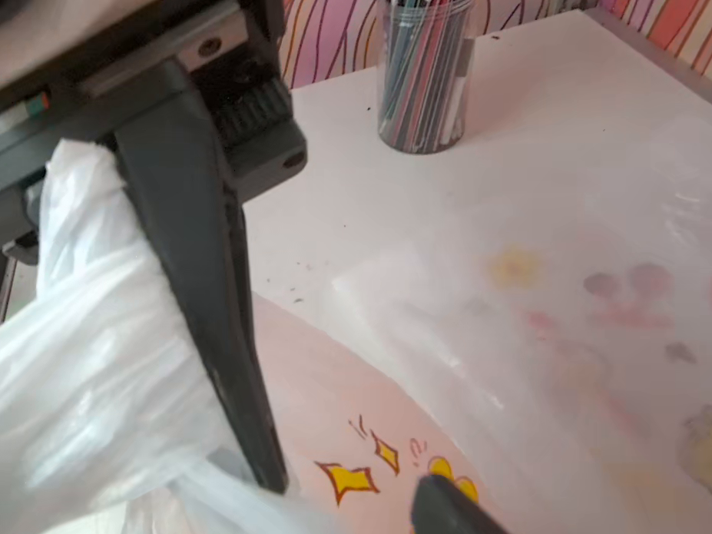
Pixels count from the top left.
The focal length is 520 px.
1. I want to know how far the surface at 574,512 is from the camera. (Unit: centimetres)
38.1cm.
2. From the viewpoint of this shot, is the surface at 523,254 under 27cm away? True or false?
False.
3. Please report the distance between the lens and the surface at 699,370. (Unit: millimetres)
438mm.
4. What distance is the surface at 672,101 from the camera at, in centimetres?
60.0cm.
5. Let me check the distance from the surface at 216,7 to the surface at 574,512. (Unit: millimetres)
358mm.
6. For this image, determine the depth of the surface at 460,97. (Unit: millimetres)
546mm.
